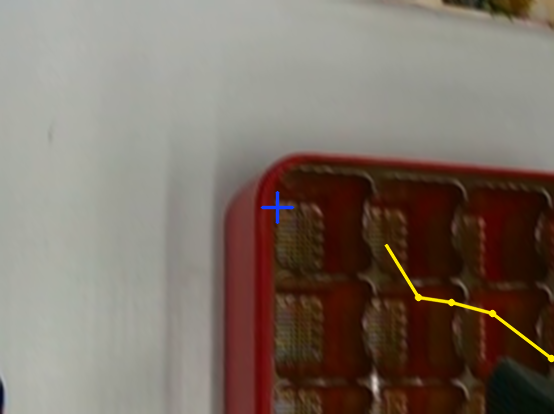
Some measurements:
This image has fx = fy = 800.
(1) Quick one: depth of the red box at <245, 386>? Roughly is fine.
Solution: approximately 312 mm
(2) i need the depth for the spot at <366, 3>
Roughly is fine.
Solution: approximately 399 mm
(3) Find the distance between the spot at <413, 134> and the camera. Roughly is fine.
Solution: approximately 395 mm
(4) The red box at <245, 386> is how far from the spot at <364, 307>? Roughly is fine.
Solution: approximately 63 mm
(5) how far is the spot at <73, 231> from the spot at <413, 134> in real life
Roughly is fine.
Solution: approximately 170 mm
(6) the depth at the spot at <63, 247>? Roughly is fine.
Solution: approximately 334 mm
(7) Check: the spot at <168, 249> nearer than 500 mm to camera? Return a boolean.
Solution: true
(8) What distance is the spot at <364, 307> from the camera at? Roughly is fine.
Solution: approximately 337 mm
